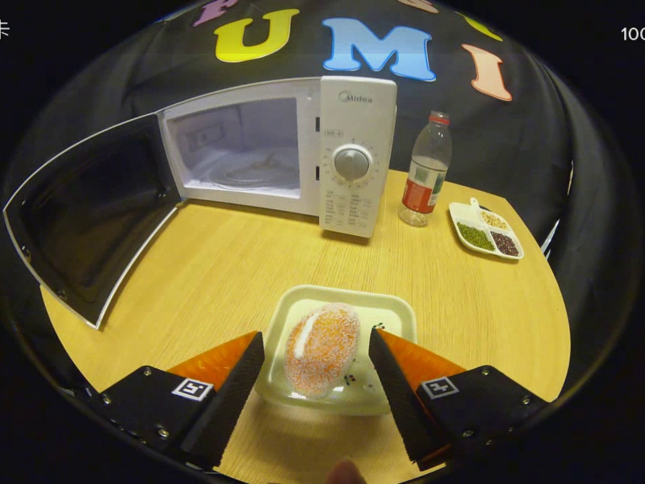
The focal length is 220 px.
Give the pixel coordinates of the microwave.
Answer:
(287,144)

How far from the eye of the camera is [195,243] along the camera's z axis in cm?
31.3

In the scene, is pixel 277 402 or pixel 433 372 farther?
pixel 277 402

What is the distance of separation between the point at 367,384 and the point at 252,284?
189 millimetres

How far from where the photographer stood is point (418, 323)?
0.214m

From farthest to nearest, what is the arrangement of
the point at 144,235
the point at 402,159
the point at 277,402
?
1. the point at 402,159
2. the point at 144,235
3. the point at 277,402

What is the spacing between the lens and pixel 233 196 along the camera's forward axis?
0.363 metres

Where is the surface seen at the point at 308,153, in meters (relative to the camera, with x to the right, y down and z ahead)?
(-0.019, -0.134, 0.267)

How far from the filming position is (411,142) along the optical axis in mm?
538

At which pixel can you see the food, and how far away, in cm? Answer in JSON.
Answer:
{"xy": [321, 350], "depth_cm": 15.2}

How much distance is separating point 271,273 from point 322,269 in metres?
0.066

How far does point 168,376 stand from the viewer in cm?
6.1

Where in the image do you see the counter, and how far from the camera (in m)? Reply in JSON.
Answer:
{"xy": [207, 268], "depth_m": 0.274}

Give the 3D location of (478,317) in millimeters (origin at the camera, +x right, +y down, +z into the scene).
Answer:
(203, 109, 210)

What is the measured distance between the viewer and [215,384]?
71 millimetres

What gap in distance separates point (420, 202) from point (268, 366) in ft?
1.088

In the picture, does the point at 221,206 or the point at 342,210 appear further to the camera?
the point at 221,206

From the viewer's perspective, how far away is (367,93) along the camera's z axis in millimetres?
164

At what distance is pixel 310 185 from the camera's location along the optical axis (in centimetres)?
30.4

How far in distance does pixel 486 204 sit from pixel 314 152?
44.8 centimetres
